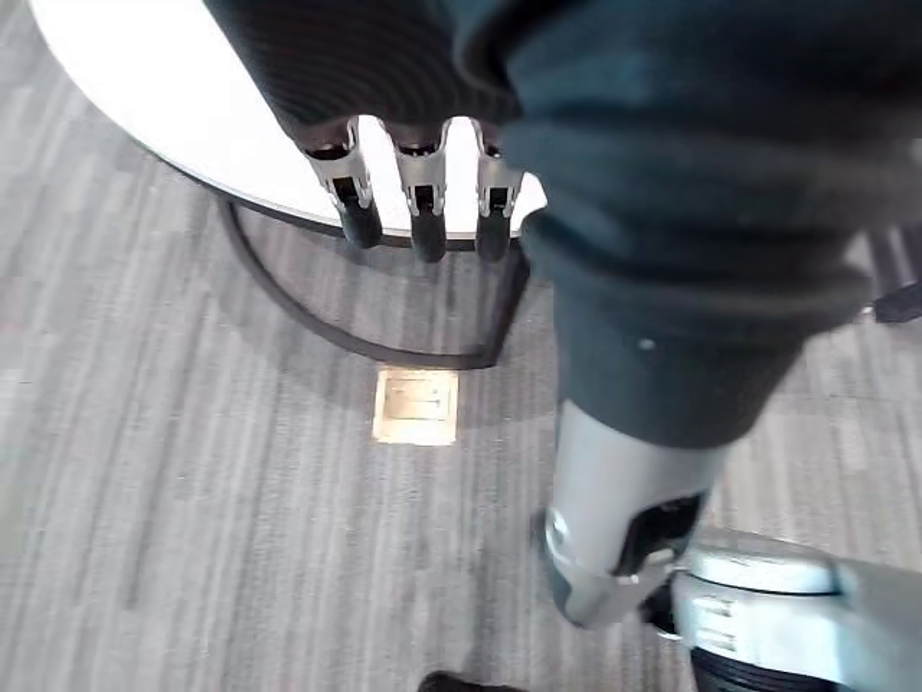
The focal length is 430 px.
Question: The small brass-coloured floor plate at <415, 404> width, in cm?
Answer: 12.7 cm

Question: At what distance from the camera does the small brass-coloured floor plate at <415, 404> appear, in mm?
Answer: 674 mm

